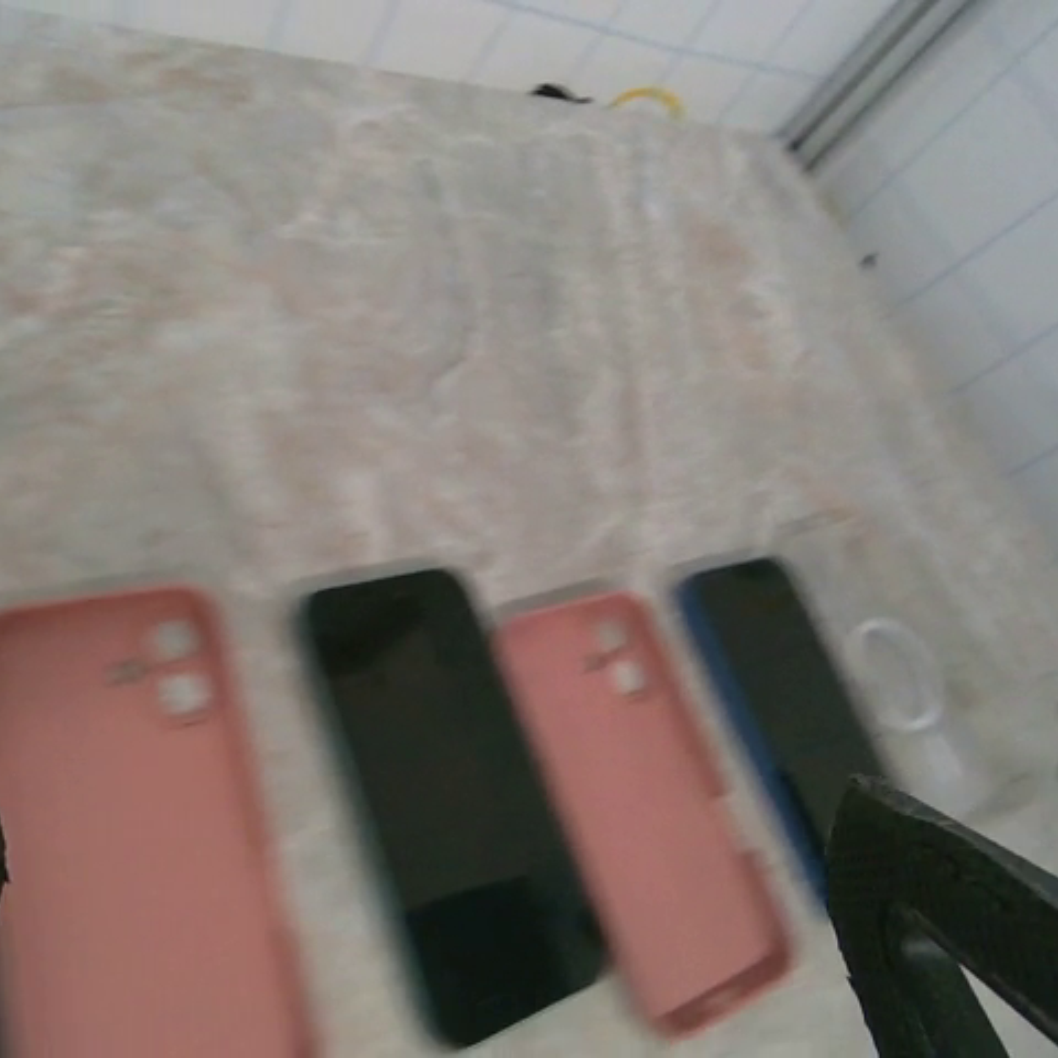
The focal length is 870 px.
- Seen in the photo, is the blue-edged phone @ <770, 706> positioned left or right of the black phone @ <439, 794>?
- Right.
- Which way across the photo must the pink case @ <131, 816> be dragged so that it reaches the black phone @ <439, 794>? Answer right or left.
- Right.
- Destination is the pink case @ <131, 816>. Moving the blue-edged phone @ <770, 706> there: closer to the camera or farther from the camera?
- Closer.
